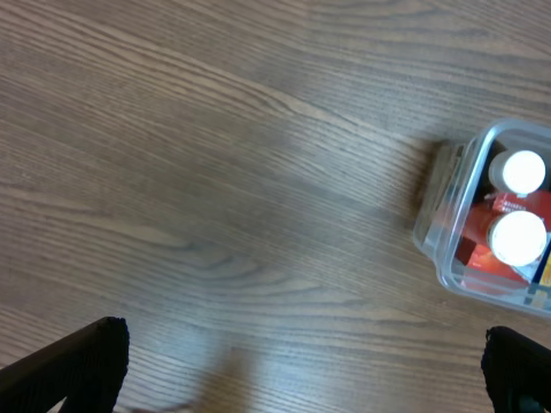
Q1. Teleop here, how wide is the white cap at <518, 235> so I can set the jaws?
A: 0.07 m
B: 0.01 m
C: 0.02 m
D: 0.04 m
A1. D

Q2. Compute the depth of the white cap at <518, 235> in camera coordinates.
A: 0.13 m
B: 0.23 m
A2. B

